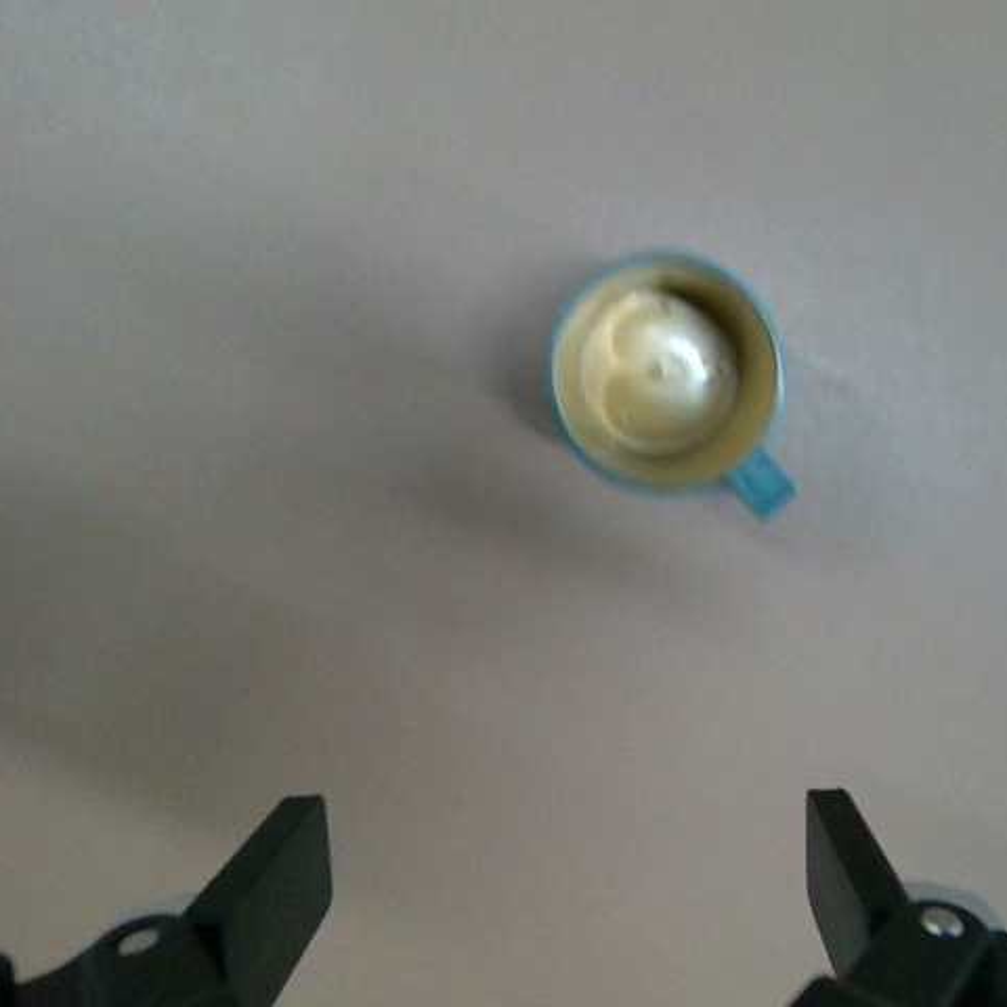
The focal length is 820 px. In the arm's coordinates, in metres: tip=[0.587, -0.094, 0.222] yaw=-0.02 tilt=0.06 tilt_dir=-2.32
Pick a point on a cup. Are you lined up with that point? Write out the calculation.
Cup: pixel (666, 376)
Going straight down, the gripper lands at: (616, 558)
Error right in the picture ~ 0.023 m
Error up in the picture ~ 0.083 m
Picture right, in the arm's axes = (cos(yaw), sin(yaw)) = (cos(-0.02), sin(-0.02)) = (1.000, -0.020)
Picture up, in the arm's axes = (-sin(yaw), cos(yaw)) = (0.020, 1.000)
Move = error right * picture right + error up * picture up = 0.023 * (1.000, -0.020) + 0.083 * (0.020, 1.000) = (0.025, 0.083) m
New position = tip + move = (0.587, -0.094) + (0.025, 0.083) = (0.612, -0.011) m
Distance to move = sqrt(0.025**2 + 0.083**2) = 0.087 m
Lined up (within 0.02 m)? 0.087 >= 0.02, so no
